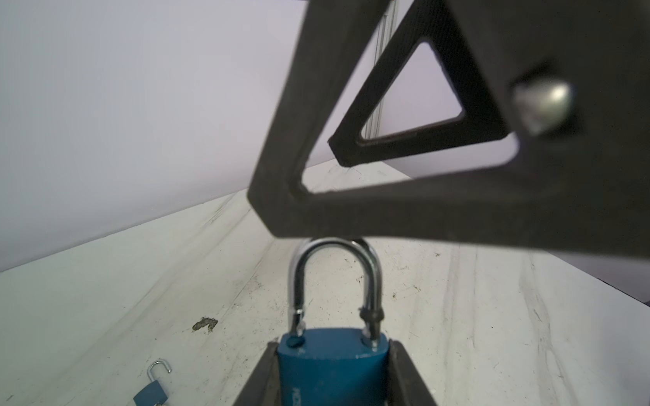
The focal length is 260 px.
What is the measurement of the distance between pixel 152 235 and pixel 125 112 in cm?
20.4

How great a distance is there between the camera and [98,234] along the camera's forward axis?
512mm

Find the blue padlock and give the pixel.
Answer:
(331, 387)

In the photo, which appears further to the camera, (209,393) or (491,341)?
(491,341)

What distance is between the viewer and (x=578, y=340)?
14.31 inches

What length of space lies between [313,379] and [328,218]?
5.5 centimetres

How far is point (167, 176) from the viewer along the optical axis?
53.9cm

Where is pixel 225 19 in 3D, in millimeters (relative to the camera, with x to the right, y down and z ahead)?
(-176, -306, 486)

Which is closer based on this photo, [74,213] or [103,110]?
[103,110]

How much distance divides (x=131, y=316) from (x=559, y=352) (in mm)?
604

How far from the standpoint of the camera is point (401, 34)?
11.2cm

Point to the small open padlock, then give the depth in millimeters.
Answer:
[151, 398], 291 millimeters

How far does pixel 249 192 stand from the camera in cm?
7.2

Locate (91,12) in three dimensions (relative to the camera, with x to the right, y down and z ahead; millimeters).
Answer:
(-324, -247, 386)

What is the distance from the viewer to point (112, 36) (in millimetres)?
407

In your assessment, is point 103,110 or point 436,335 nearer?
point 436,335

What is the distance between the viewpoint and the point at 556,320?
0.388 metres

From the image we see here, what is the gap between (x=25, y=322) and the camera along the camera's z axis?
1.197 feet

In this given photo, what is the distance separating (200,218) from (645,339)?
775 millimetres
